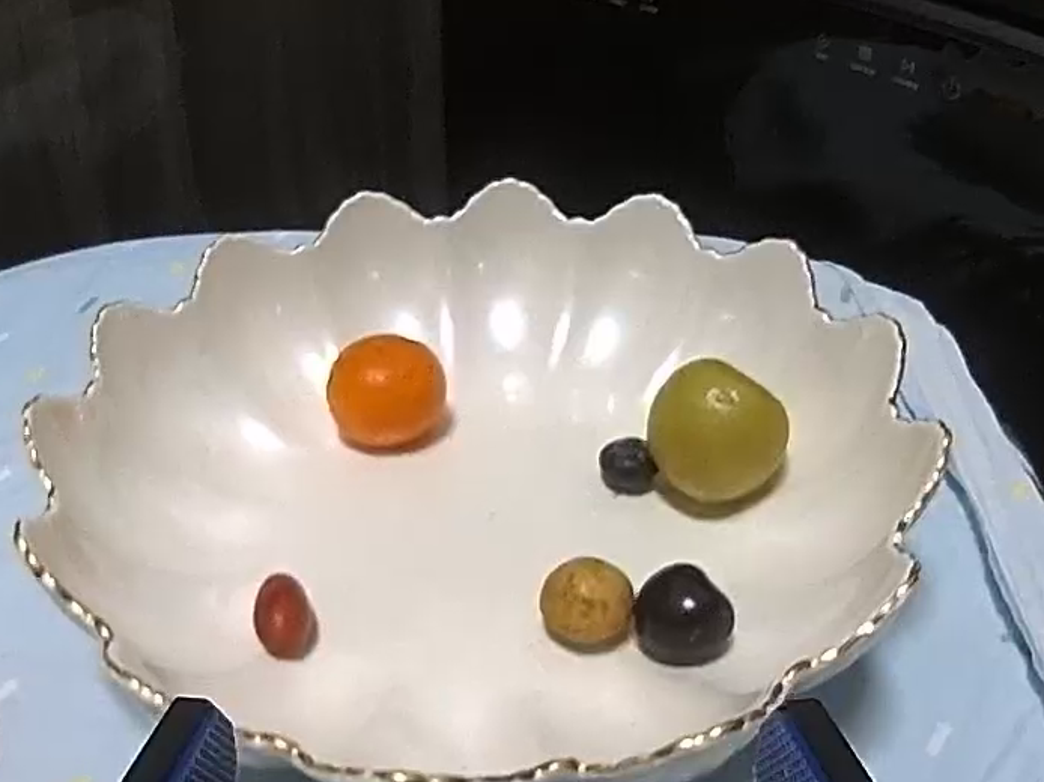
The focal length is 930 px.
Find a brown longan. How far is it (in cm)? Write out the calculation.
Location: (585, 600)
Edge pixels: (585, 557), (585, 653)
Apparent size = 653 − 557 = 96 px
True size ≈ 2.8 cm
Depth = focal length × true size / apparent size = 930 × 2.8 / 96 = 27.1 cm
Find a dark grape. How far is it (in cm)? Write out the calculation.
Location: (683, 615)
Edge pixels: (682, 563), (682, 666)
Apparent size = 666 − 563 = 103 px
True size ≈ 3.0 cm
Depth = focal length × true size / apparent size = 930 × 3.0 / 103 = 27.1 cm
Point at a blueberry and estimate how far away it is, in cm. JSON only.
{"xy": [626, 465], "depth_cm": 32.1}
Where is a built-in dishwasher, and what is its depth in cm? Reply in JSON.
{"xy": [841, 56], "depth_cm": 45.6}
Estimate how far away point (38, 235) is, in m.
0.628
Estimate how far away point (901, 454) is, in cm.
26.0
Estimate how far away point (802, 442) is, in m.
0.309
